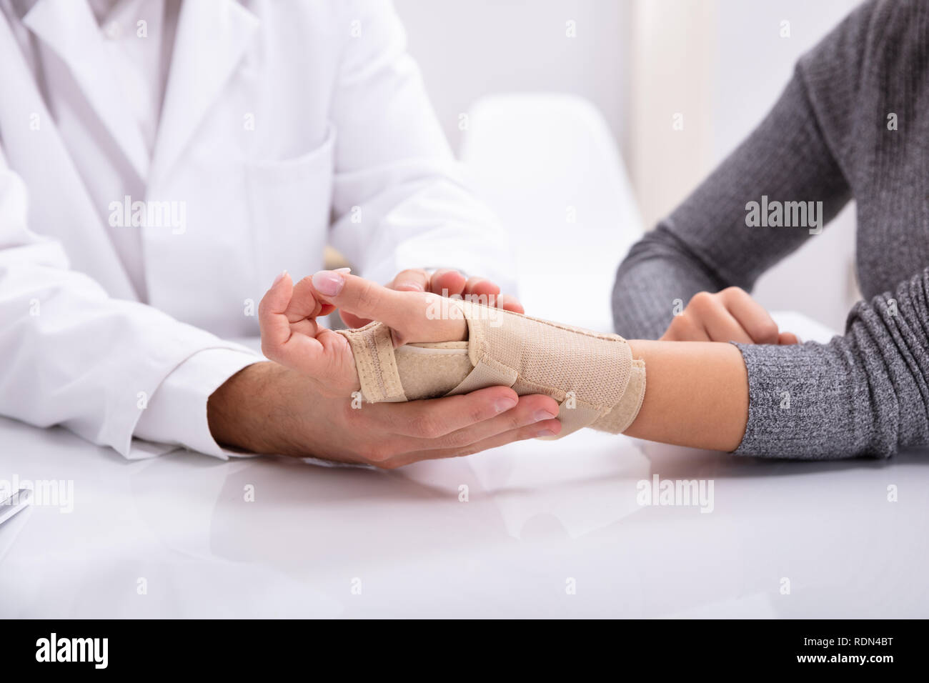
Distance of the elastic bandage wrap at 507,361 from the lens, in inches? 25.3 in
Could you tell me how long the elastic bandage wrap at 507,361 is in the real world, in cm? 16.5 cm
